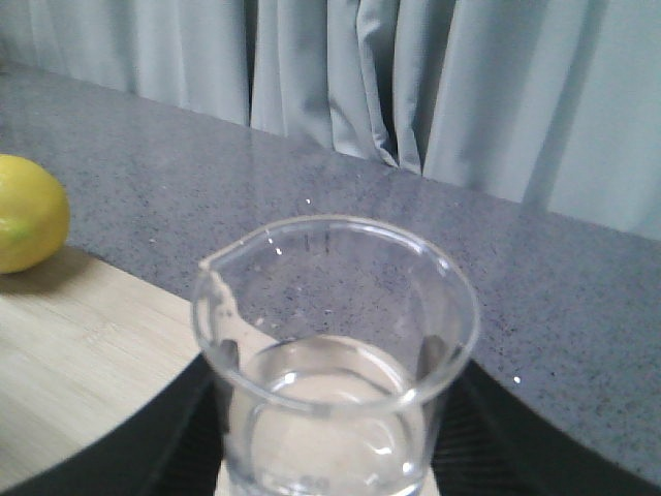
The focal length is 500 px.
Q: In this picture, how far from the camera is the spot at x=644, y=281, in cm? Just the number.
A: 40.1
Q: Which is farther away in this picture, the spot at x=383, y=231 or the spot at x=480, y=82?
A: spot at x=480, y=82
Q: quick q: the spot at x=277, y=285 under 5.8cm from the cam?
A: No.
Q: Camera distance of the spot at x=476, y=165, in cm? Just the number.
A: 52.9
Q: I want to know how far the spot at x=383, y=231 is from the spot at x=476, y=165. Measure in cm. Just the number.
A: 45.5
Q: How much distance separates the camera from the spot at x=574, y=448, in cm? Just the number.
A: 7.2
